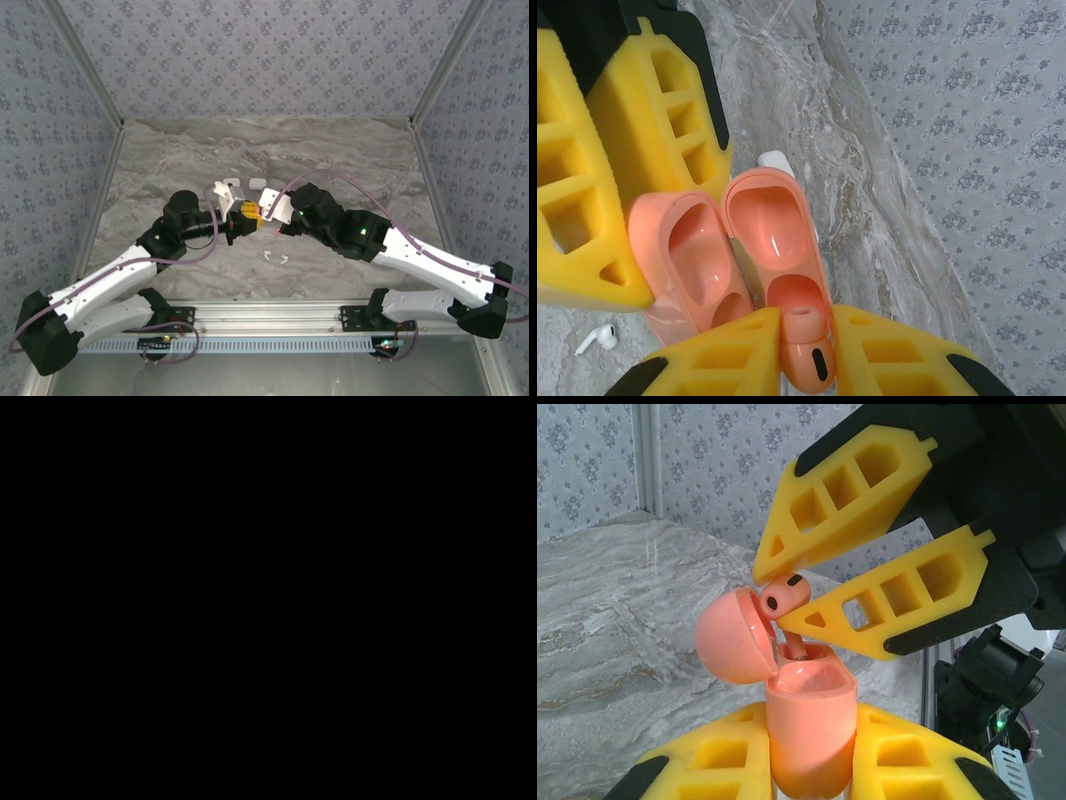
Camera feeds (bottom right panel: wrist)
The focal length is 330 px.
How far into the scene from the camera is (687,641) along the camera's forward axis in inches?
18.46

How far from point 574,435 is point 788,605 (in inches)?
28.89

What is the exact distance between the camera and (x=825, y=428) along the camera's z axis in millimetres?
631

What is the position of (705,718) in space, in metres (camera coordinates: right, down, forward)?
(-0.117, 0.136, 0.377)

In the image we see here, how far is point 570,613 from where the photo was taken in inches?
18.22

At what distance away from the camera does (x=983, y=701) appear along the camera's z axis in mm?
411

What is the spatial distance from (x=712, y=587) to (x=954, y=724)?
1.467ft

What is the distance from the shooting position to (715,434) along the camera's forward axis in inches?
27.71

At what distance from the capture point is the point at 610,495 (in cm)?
72.6

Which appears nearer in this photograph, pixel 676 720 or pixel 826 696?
pixel 826 696

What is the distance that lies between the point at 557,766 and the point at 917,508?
1.254 ft

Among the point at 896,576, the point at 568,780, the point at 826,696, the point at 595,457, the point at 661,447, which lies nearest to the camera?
the point at 826,696

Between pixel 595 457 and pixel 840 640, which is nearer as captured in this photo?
pixel 840 640

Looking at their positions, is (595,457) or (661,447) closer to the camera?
(595,457)

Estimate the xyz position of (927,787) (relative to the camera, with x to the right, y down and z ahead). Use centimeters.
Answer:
(2.1, 3.3, 5.6)

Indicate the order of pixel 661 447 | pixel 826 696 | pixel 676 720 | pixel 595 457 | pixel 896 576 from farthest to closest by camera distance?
pixel 661 447
pixel 595 457
pixel 676 720
pixel 896 576
pixel 826 696

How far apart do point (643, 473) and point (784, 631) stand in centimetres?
84.0

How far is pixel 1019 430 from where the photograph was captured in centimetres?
7.9

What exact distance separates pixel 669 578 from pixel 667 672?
8.67 inches

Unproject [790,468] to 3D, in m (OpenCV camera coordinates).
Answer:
(-0.005, -0.041, 0.097)

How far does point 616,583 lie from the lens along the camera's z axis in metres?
0.538

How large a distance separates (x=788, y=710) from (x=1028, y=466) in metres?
0.084

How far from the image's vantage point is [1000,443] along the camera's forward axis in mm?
85
